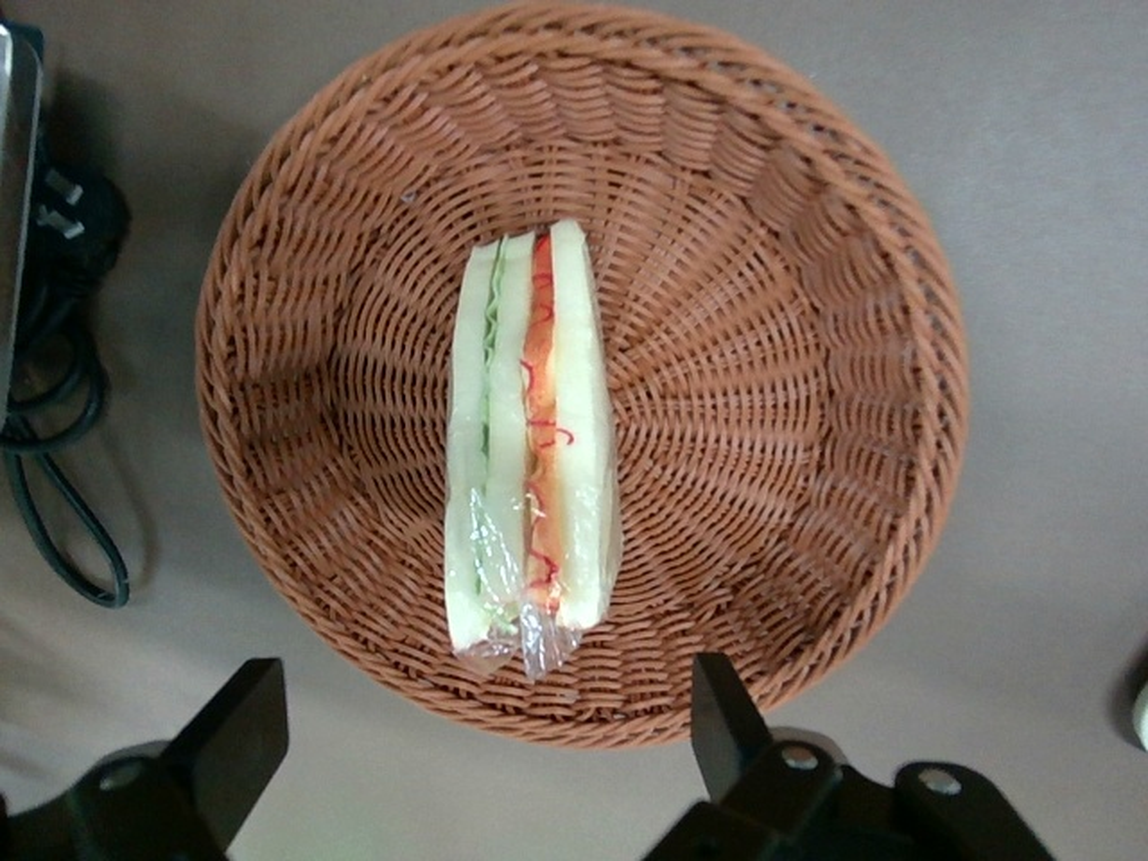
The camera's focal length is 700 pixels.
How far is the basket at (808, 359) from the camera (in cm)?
26.4
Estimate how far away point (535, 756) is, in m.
0.393
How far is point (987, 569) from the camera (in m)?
0.319
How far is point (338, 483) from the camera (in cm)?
32.4
